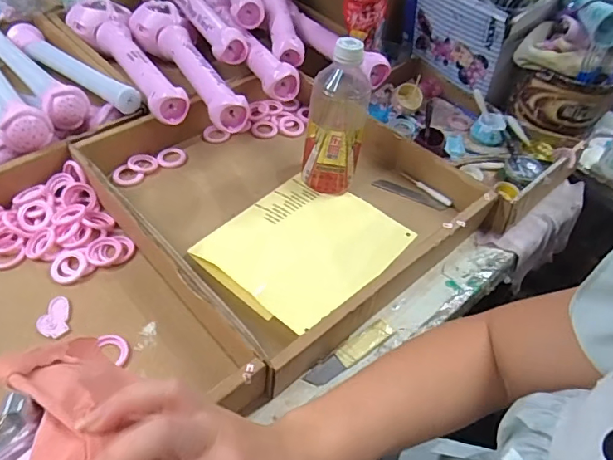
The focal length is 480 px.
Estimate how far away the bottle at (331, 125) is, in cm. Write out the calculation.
Endpoints: (350, 36), (324, 194)
Physical span ≈ 18.7 cm
Apparent span = √((350 − 324)² + (194 − 36)²) = 160 px
Distance = focal length × physical span / apparent span = 480 × 18.7 / 160 = 56.1 cm
